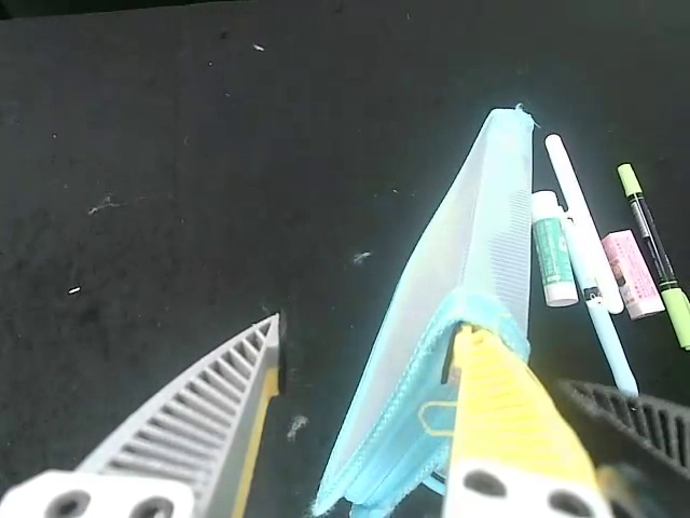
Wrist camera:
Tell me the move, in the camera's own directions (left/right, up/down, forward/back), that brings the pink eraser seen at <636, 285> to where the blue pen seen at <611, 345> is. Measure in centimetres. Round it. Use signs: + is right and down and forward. -2, 3, -1
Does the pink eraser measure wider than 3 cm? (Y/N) N
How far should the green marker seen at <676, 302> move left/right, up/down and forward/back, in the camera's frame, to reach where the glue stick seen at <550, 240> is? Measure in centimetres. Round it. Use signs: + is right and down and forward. -7, -4, 1
